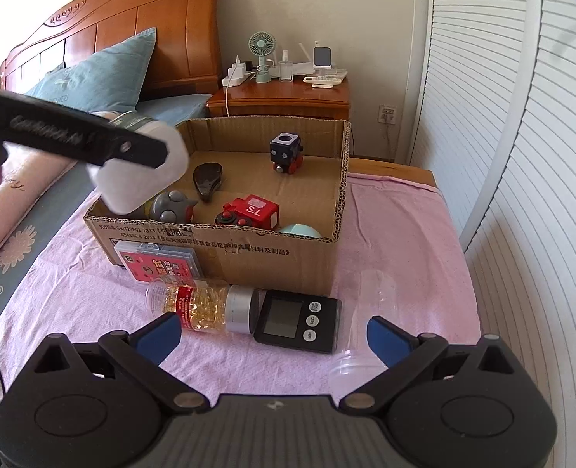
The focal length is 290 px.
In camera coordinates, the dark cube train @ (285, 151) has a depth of 356 millimeters.
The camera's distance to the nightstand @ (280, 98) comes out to 860 millimeters.
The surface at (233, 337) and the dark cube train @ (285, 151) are 232 millimeters apart.
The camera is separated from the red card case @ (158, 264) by 247 millimeters.
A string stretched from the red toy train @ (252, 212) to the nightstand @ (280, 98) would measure 711 millimeters.
